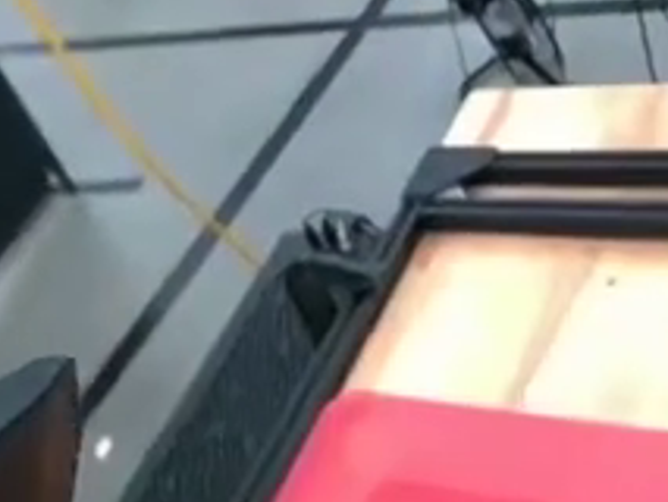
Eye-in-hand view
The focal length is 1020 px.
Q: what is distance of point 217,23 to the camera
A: 3.3m
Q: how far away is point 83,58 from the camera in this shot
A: 3.5m
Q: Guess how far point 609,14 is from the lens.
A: 2.6m
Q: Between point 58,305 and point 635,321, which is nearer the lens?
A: Point 635,321
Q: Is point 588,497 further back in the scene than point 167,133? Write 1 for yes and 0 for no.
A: 0
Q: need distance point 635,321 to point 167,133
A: 2.3m
